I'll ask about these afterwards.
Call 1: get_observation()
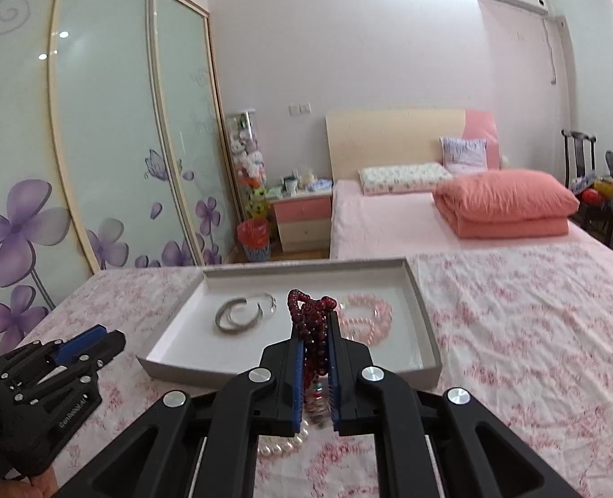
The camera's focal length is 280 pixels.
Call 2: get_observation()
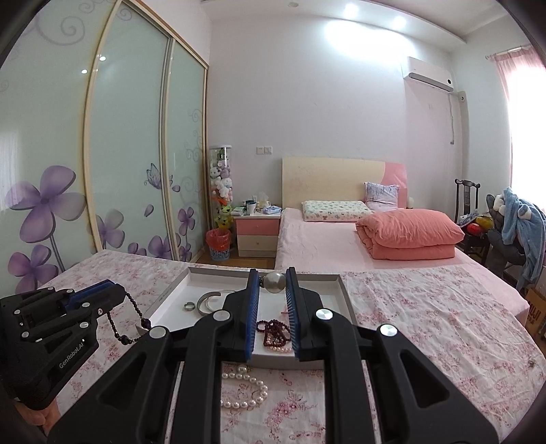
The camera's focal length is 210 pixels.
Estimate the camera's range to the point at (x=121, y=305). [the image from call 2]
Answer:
Approx. 32.4 centimeters.
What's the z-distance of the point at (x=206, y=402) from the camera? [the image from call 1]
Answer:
Approx. 6.9 centimeters.
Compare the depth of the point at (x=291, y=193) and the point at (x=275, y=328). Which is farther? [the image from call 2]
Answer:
The point at (x=291, y=193).
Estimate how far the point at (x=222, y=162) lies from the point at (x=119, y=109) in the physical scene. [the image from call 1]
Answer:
Approx. 121.5 centimeters.
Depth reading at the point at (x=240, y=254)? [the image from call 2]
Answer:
Approx. 223.0 centimeters.
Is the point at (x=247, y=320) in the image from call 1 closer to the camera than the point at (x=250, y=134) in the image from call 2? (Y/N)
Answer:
Y.
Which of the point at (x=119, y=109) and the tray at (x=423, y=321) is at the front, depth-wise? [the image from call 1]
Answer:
The tray at (x=423, y=321).
